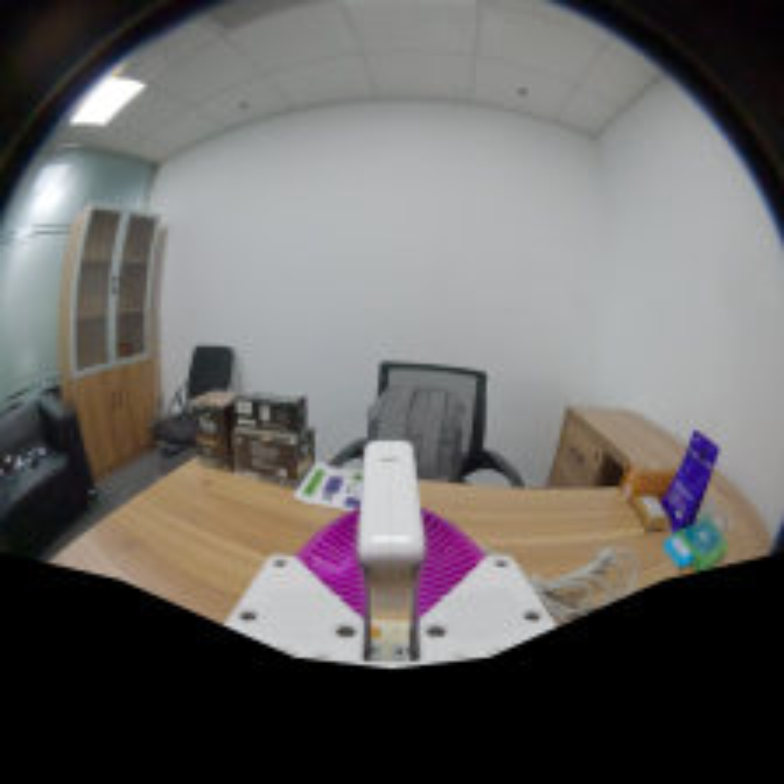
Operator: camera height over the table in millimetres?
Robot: 322 millimetres
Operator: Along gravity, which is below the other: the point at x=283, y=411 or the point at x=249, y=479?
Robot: the point at x=249, y=479
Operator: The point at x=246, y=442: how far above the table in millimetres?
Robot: 79 millimetres
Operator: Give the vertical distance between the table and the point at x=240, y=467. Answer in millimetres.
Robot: 22 millimetres
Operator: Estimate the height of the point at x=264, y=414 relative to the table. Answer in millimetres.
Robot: 136 millimetres
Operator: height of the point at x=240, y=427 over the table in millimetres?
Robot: 107 millimetres
